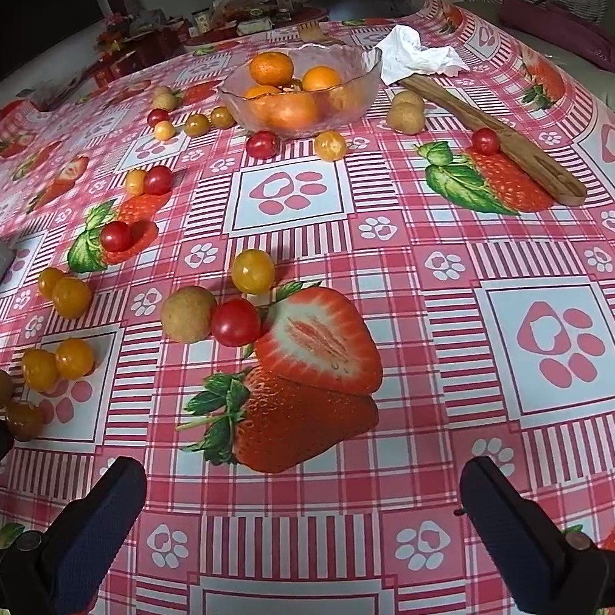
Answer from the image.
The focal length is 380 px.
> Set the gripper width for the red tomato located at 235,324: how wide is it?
~22 mm
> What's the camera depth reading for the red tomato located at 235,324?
~154 mm
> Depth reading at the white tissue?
~260 mm
